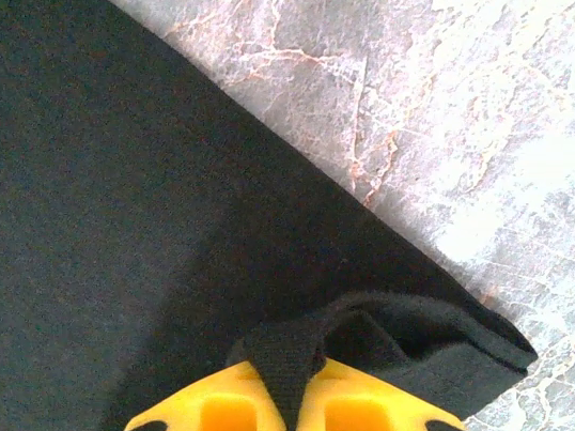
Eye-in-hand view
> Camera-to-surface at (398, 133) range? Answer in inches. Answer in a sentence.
The scene depth at the surface at (398, 133) is 4.5in.
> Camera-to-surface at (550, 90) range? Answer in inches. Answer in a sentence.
The scene depth at the surface at (550, 90) is 4.2in.
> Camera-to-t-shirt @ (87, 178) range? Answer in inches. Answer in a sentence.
The scene depth at the t-shirt @ (87, 178) is 4.9in.
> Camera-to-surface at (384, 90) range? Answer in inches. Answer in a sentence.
The scene depth at the surface at (384, 90) is 4.3in.
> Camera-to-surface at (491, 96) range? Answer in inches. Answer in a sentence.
The scene depth at the surface at (491, 96) is 4.3in.
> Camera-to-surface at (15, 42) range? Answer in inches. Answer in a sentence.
The scene depth at the surface at (15, 42) is 4.4in.
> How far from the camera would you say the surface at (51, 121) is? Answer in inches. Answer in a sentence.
From where the picture was taken, the surface at (51, 121) is about 4.7in away.
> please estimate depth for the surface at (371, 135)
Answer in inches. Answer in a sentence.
The surface at (371, 135) appears at a camera distance of 4.5in.
